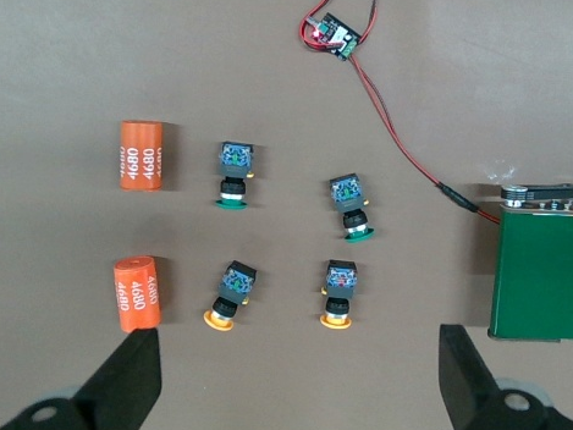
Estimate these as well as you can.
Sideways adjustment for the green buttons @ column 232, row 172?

10.6 centimeters to the left

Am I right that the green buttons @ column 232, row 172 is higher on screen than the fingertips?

yes

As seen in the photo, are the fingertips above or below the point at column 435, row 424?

above

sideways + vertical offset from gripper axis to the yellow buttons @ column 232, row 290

11.1 centimeters to the left / 13.3 centimeters down

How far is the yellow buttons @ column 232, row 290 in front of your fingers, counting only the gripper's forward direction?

39.8 centimeters

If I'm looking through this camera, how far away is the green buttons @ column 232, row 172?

55.2 centimeters

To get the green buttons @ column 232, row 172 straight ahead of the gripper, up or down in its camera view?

up

